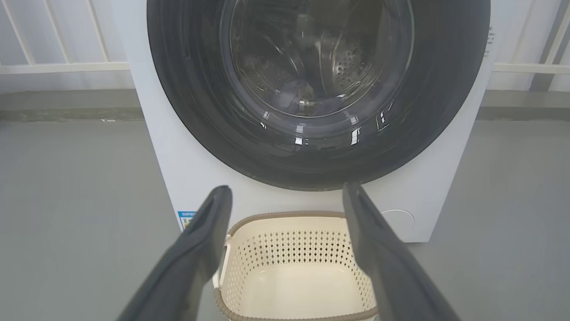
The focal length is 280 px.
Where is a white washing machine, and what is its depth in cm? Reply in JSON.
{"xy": [309, 47], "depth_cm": 44.6}
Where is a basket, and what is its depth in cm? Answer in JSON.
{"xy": [294, 292], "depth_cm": 57.8}
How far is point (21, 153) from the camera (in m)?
1.033
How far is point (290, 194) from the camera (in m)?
0.571
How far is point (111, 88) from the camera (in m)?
1.277
